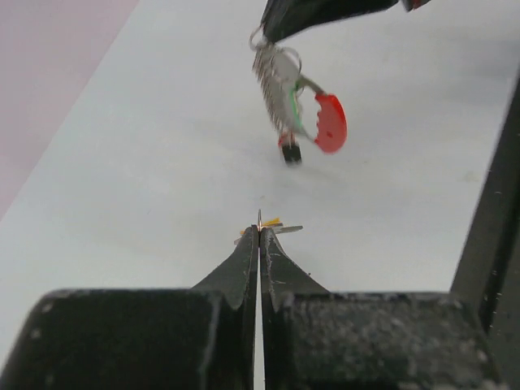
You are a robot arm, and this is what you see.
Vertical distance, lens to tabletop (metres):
0.40
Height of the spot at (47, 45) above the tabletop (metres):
0.10
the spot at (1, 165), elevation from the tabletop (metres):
0.06
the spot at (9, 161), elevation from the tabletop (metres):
0.05
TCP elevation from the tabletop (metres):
0.26
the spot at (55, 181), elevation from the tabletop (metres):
0.00
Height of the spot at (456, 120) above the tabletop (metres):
0.00
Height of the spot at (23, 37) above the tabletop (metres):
0.13
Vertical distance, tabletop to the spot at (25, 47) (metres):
0.12
